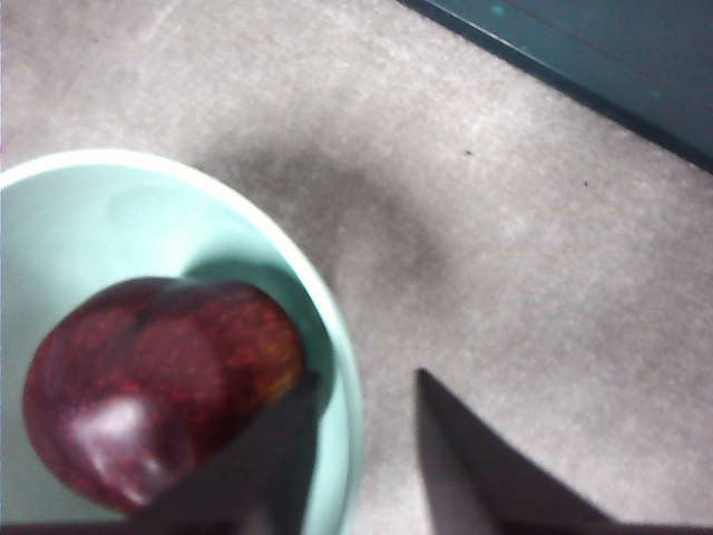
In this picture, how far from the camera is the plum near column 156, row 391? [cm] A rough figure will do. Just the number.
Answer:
10
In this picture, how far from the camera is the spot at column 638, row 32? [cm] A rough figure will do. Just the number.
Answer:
14
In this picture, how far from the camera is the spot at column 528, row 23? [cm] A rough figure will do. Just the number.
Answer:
14
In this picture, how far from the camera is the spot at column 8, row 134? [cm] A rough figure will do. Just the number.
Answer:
18
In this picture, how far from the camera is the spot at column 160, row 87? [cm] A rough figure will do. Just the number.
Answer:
17
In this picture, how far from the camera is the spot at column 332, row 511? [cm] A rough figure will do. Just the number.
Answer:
12
